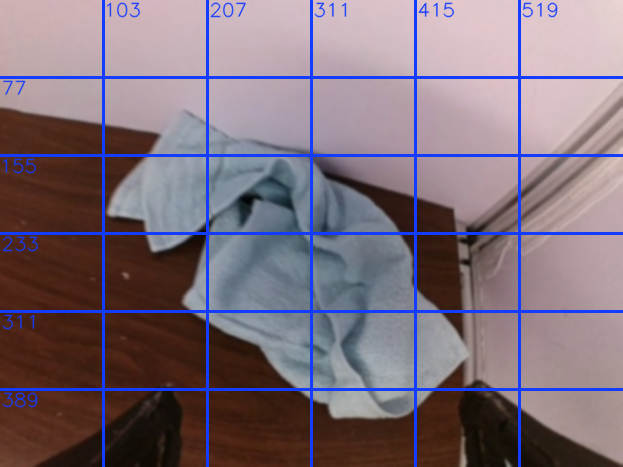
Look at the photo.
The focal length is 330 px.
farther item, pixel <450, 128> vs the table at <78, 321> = pixel <450, 128>
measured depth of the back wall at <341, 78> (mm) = 253
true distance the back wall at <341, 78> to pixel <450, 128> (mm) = 111
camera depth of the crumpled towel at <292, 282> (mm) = 260
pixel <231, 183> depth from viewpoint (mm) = 267
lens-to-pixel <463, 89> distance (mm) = 241
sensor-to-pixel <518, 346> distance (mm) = 300
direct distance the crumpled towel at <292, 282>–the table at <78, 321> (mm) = 188
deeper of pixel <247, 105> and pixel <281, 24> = pixel <247, 105>
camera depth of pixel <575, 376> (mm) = 215
